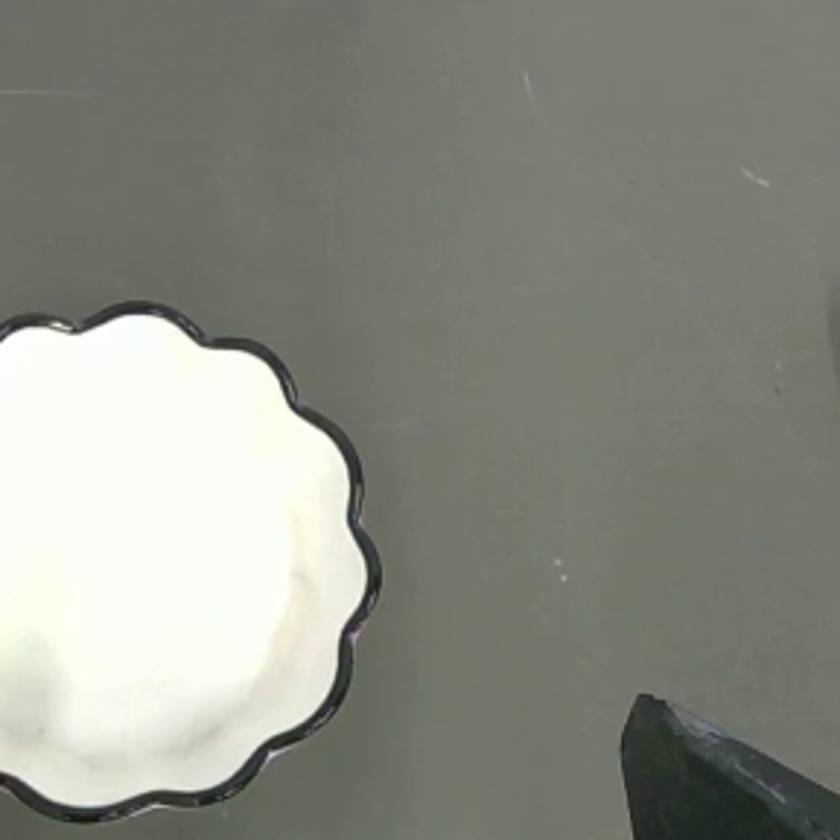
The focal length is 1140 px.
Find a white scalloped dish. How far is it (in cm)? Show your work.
Location: (109, 552)
Edge pixels: (77, 326), (139, 810)
Apparent span = sqrt((139 - 77)^2 + (810 - 326)^2) = 488 px
True span: about 13.4 cm
Depth = focal length * true span / apparent span = 1140 * 13.4 / 488 = 31.3 cm
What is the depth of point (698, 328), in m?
0.383
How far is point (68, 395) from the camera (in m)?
0.324
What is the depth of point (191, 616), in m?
0.329
